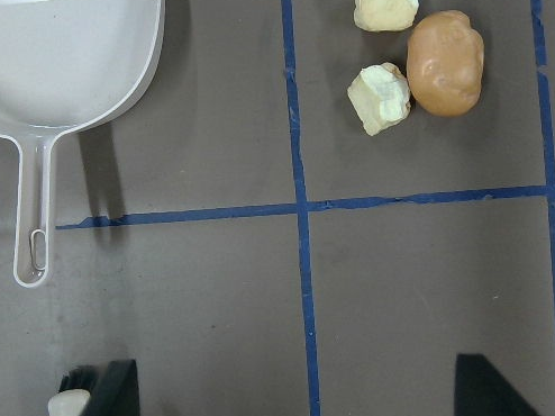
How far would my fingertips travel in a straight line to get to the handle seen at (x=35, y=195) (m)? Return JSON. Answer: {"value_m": 0.367}
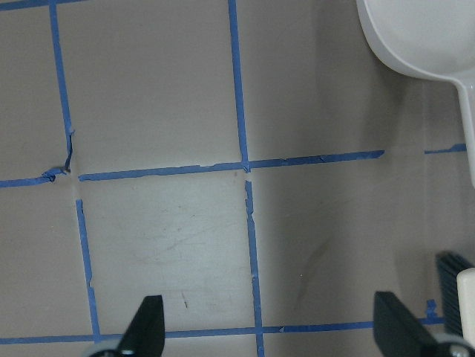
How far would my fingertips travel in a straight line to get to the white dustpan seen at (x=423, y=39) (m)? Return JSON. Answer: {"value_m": 0.422}
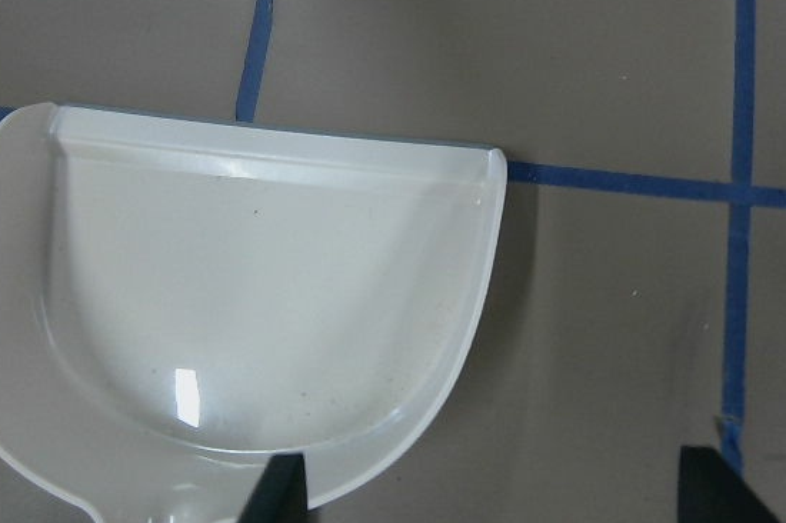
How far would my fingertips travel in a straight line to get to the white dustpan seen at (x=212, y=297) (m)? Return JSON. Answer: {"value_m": 0.177}
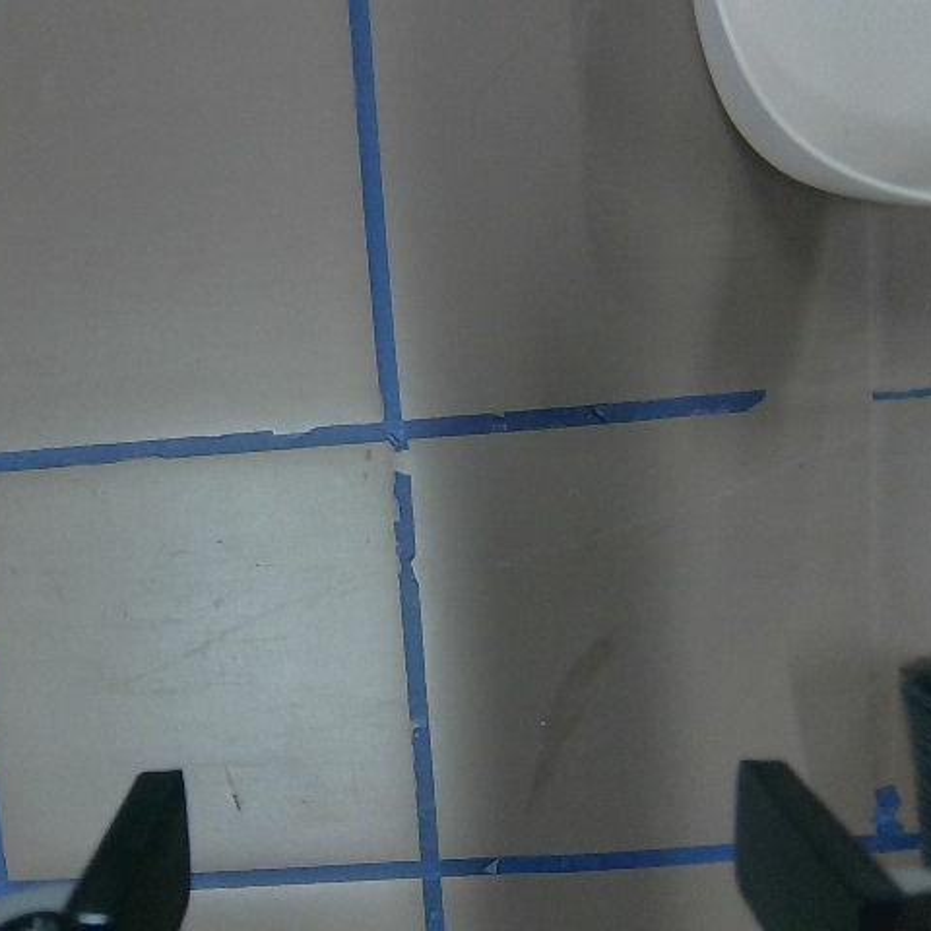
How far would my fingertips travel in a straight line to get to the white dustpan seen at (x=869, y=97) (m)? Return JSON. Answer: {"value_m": 0.412}
